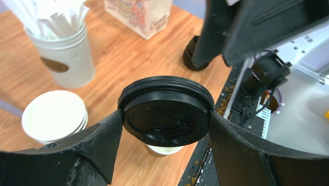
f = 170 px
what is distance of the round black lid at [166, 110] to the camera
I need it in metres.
0.133 metres.
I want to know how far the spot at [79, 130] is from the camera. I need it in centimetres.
27.6 centimetres.
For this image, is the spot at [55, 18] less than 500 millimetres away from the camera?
Yes.
